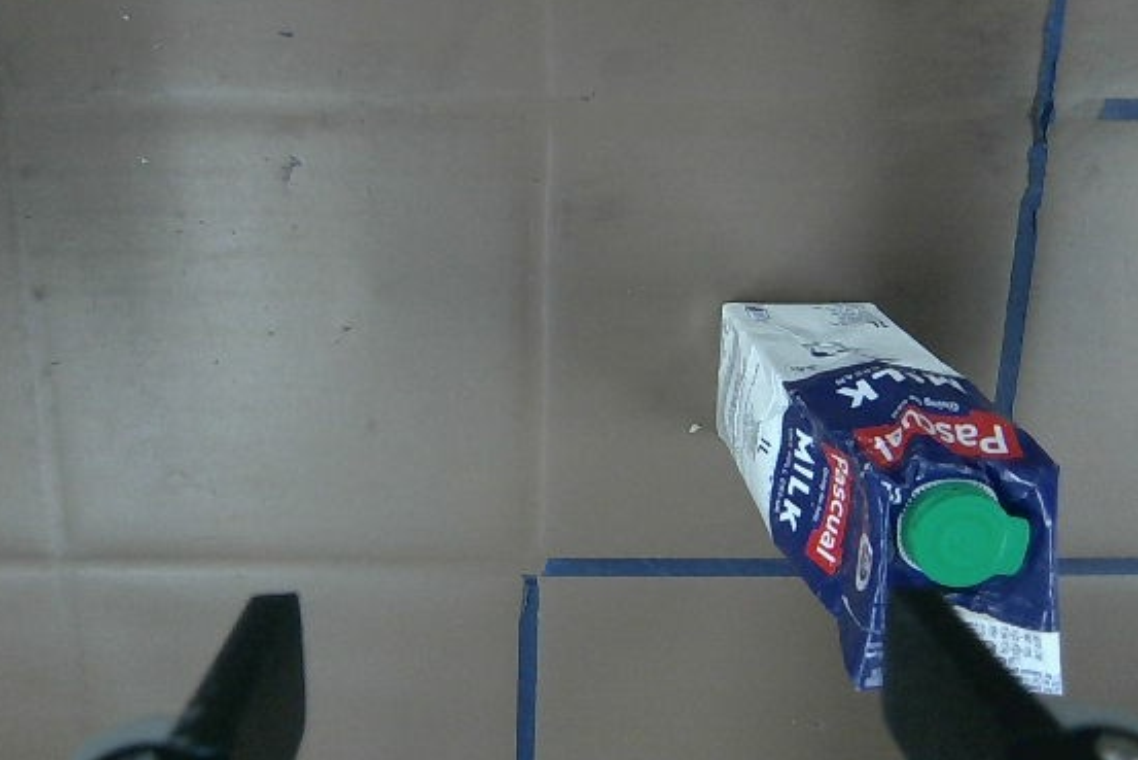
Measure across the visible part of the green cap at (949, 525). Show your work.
Real span ≈ 3.7 cm
Endpoints: (912, 496), (1009, 573)
Span in pixels = sqrt((1009 - 912)^2 + (573 - 496)^2) = 124 px
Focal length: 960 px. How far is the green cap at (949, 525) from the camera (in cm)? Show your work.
Depth = focal length * real span / span in pixels = 960 * 3.7 / 124 = 28.6 cm
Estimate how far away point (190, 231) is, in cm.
45.0
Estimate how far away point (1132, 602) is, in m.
0.499
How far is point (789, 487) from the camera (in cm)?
35.5
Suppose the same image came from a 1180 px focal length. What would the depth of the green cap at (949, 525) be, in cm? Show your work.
Depth = focal length * real span / span in pixels = 1180 * 3.7 / 124 = 35.2 cm
